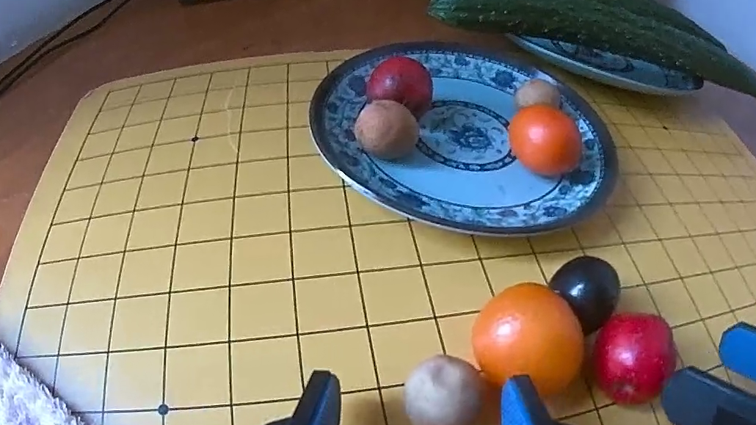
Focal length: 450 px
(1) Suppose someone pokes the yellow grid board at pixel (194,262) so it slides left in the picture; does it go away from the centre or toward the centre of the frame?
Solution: Away from the centre
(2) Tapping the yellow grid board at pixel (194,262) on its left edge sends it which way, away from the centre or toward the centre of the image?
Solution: Toward the centre
